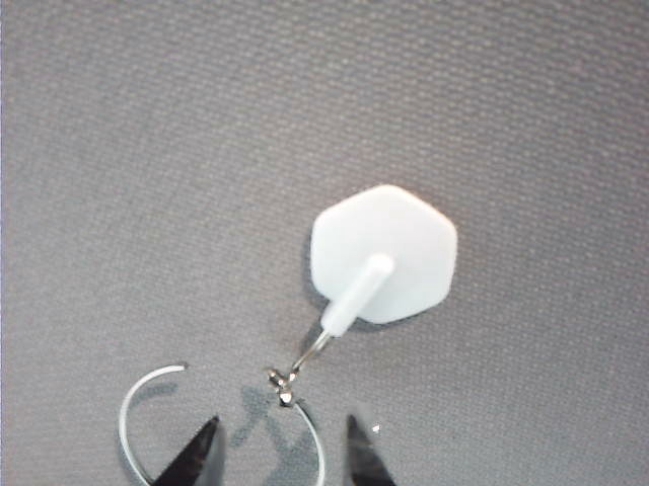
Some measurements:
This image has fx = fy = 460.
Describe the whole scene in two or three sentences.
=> A white six-sided piece with a rod sticking out of it sits on a plain grey woven-looking surface. A small metal link joins the rod to a thin, curved, silvery wire that runs off the bottom of the view. Two dark, blurry gripper tips poke in from the bottom edge.
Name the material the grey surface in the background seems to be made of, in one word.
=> Fabric
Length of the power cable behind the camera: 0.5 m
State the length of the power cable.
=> 0.5 m
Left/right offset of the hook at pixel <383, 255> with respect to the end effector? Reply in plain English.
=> 2.0 centimetres to the right, more or less.
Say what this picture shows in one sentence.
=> A white hexagonal piece with a short rod is joined to a thin curved metal wire, lying on a grey textured surface near two dark gripper tips.
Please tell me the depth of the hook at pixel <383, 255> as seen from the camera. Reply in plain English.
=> Depth: 9.5 centimetres.
